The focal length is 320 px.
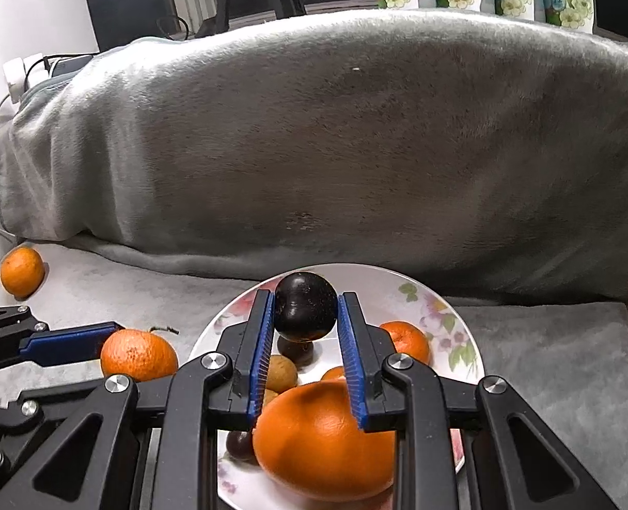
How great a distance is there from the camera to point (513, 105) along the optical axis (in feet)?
0.407

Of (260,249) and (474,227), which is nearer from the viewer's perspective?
(474,227)

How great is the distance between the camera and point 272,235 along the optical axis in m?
0.246

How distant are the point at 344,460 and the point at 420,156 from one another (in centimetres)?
15.4

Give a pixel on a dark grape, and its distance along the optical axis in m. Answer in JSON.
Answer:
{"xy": [241, 444], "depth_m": 0.146}

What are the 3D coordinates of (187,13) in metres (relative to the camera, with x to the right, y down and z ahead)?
(-0.389, -0.737, 0.714)

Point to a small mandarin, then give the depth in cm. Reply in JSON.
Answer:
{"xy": [406, 339], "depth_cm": 17.2}

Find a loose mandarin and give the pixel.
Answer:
(22, 270)

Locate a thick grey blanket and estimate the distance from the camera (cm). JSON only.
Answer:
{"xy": [352, 142], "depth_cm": 16.7}

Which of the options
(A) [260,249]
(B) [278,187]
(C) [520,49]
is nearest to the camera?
(C) [520,49]

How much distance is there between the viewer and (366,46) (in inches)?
5.04

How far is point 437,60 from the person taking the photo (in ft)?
0.402

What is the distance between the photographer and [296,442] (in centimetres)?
12.0

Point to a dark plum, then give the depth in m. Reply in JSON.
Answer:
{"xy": [305, 314], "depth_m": 0.114}

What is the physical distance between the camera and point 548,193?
0.488 feet

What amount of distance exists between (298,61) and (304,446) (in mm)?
182

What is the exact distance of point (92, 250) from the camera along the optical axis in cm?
33.7

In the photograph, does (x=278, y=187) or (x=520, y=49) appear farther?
(x=278, y=187)

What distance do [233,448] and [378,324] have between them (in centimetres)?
12.3

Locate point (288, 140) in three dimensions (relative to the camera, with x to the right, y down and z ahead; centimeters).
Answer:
(-1.5, -6.6, 17.5)

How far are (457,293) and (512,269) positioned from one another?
46mm

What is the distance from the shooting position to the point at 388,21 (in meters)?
0.122
